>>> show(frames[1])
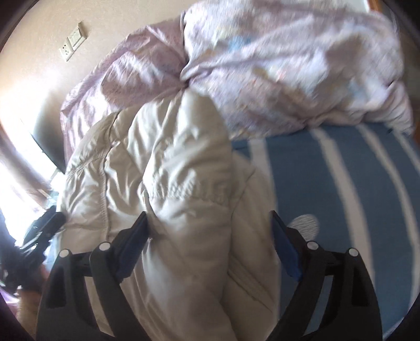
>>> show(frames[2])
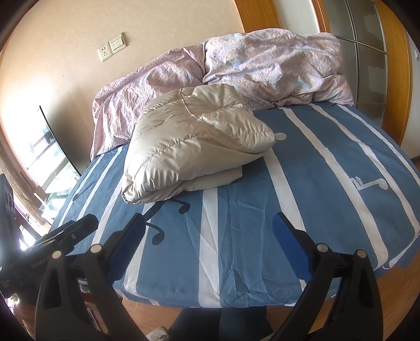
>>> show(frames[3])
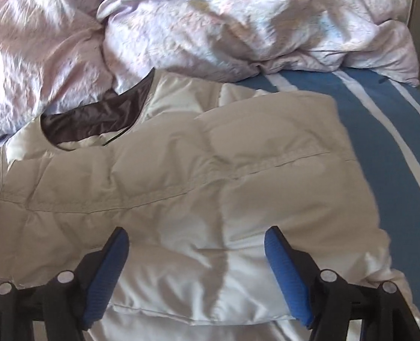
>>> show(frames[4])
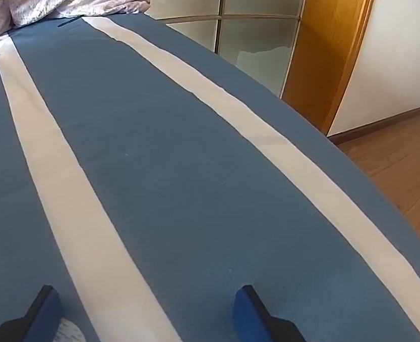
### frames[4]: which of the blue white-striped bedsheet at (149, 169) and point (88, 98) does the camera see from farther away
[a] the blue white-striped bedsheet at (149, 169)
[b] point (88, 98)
[b] point (88, 98)

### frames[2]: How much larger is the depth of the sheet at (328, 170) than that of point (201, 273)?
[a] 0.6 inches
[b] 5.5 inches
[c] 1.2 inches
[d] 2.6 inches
[d] 2.6 inches

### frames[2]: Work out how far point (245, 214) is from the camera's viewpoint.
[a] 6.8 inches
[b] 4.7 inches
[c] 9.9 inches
[c] 9.9 inches

